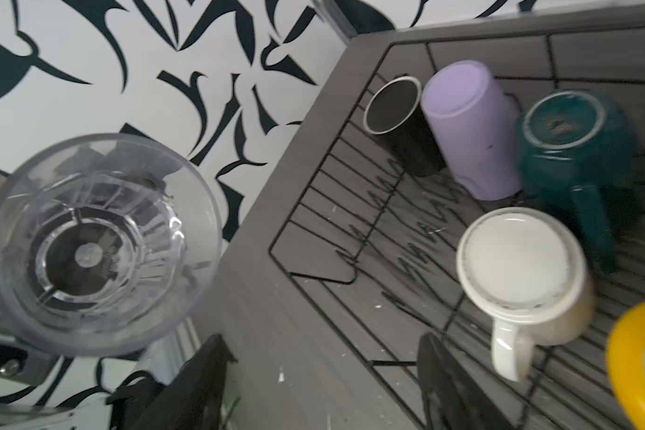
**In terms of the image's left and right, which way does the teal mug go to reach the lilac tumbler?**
left

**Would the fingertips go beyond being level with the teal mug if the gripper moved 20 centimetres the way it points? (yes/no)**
yes

